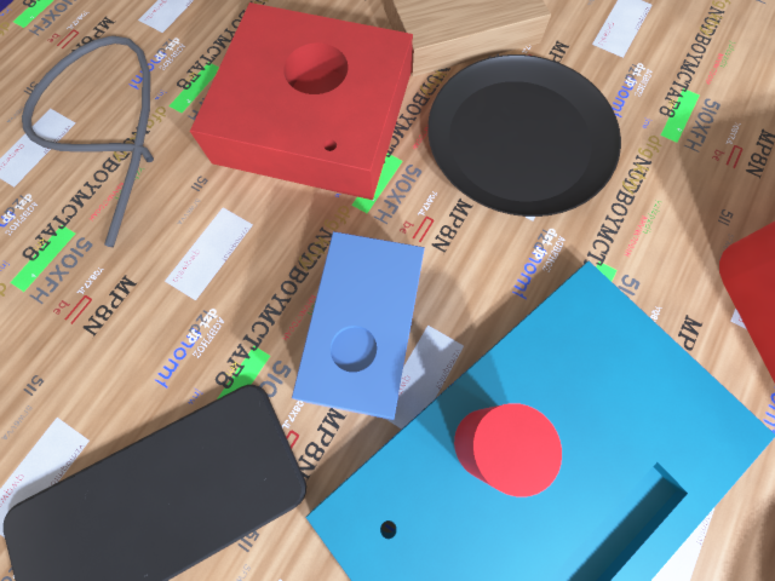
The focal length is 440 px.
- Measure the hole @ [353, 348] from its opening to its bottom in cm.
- 0.5 centimetres
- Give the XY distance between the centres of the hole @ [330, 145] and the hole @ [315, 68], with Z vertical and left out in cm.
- 6.1 centimetres
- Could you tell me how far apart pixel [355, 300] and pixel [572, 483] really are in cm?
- 15.0 centimetres
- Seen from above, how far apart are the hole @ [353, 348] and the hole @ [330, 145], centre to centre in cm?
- 12.8 centimetres
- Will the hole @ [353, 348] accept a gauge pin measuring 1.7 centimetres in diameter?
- yes
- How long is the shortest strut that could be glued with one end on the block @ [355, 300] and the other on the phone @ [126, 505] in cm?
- 1.8 centimetres
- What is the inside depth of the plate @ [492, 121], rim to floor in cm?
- 0.9 centimetres
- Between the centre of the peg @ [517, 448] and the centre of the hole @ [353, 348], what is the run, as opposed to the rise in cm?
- 8.6 centimetres
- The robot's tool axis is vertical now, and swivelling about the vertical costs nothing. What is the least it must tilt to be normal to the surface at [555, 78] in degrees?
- 29°
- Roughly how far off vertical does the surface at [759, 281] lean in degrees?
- 0°
